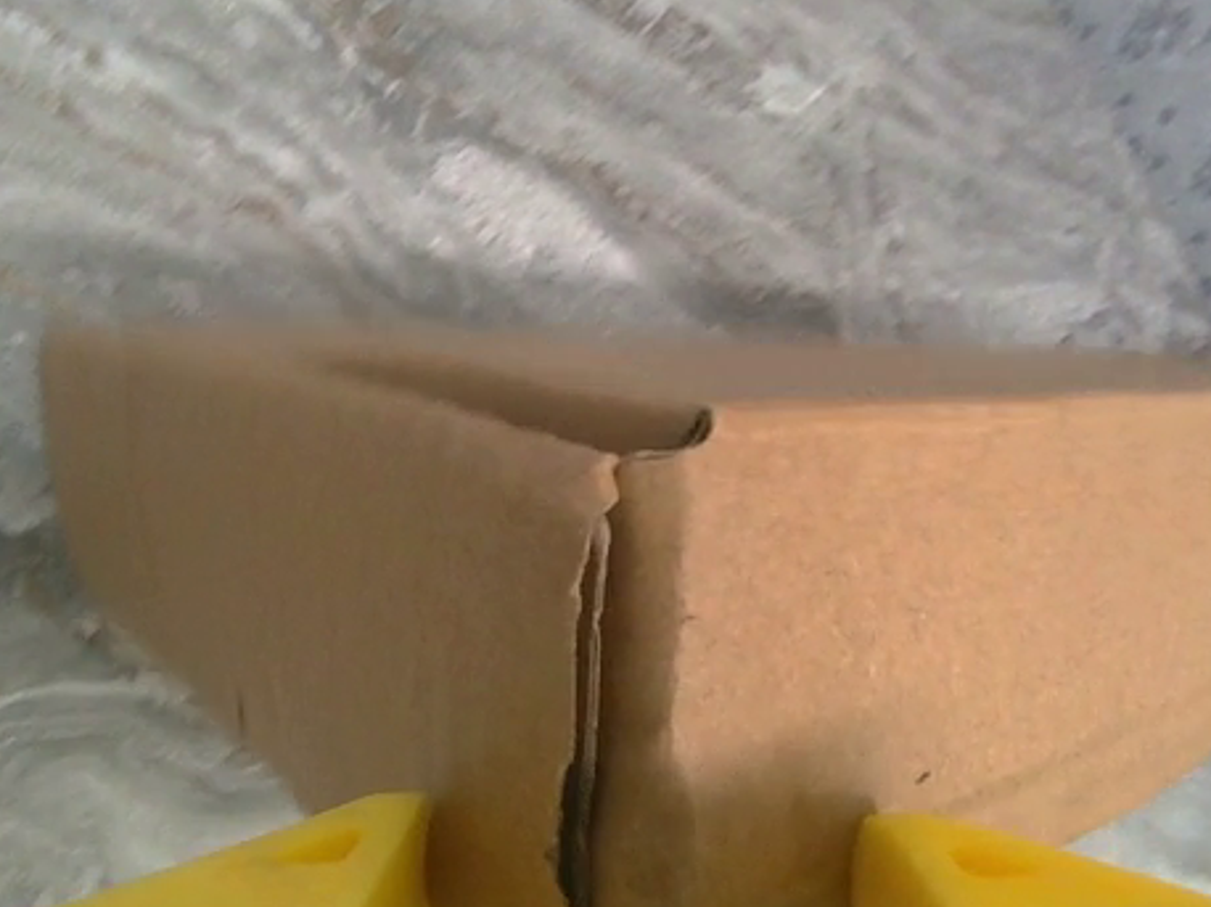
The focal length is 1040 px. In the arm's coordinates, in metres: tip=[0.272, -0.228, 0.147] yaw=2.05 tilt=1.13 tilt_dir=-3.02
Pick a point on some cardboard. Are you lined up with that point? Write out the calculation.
Cardboard: pixel (675, 609)
Spot straight below the gripper: (659, 862)
Offset right in the picture ≈ -0.015 m
Offset up in the picture ≈ 0.013 m
Picture right, in the arm's axes = (cos(yaw), sin(yaw)) = (cos(2.05), sin(2.05)) = (-0.461, 0.887)
Picture up, in the arm's axes = (-sin(yaw), cos(yaw)) = (-0.887, -0.461)
Move = offset right × picture right + offset up × picture up = -0.015 × (-0.461, 0.887) + 0.013 × (-0.887, -0.461) = (-0.005, -0.019) m
New position = tip + move = (0.272, -0.228) + (-0.005, -0.019) = (0.267, -0.247) m
Length of the move = √((-0.005)² + (-0.019)²) = 0.01965 m
Lined up (within 0.02 m)? 0.01965 < 0.02, so yes
